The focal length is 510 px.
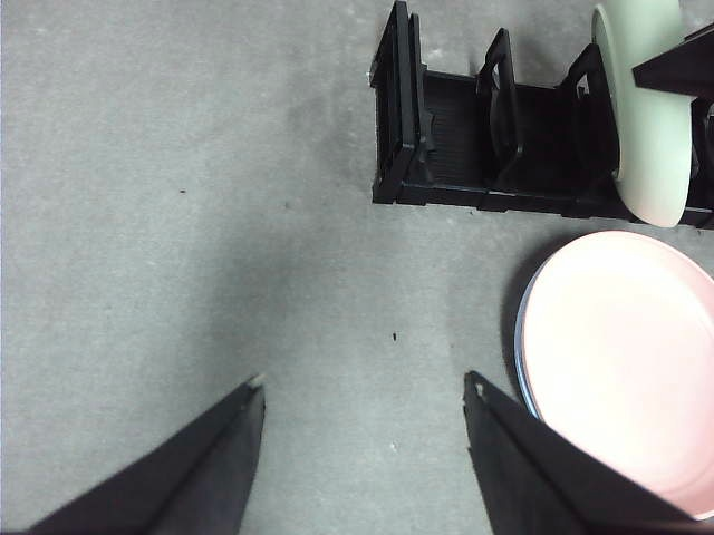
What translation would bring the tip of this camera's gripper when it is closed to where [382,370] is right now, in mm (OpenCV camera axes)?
(10, 40, 222)

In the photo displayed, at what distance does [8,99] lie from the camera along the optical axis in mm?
349

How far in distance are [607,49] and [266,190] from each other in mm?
253

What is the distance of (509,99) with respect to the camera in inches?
14.01

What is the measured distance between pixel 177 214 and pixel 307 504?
20.7 cm

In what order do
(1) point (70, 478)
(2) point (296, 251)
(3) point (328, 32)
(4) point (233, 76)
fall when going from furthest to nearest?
(3) point (328, 32) > (4) point (233, 76) > (2) point (296, 251) > (1) point (70, 478)

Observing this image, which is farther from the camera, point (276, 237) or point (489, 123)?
point (489, 123)

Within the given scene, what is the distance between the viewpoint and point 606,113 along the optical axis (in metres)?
0.362

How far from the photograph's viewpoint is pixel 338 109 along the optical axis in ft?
1.330

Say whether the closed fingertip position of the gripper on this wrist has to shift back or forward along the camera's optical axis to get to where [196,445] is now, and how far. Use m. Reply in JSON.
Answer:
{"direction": "back", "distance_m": 0.035}

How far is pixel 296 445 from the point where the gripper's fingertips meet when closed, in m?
0.216

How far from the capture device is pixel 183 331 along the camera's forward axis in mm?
325

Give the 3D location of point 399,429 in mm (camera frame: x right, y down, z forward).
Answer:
(23, 107, 335)

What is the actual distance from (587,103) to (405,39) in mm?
175

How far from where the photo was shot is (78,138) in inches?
13.84

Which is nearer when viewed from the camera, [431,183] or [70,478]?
[70,478]

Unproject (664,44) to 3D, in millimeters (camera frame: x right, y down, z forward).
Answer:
(176, -133, 300)

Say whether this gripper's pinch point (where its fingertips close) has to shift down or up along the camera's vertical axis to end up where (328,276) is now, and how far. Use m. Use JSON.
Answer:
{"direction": "up", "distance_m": 0.023}

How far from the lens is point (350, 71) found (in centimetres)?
42.0

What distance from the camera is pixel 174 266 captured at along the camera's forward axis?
1.106ft

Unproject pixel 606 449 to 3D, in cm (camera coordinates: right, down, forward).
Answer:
(16.9, 12.8, 35.8)

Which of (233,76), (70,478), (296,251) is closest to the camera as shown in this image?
(70,478)

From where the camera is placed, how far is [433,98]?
0.421 metres

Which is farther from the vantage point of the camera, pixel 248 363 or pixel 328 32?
pixel 328 32

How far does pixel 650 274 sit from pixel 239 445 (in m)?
0.397

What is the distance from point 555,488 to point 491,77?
1.258 ft

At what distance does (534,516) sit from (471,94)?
15.75 inches
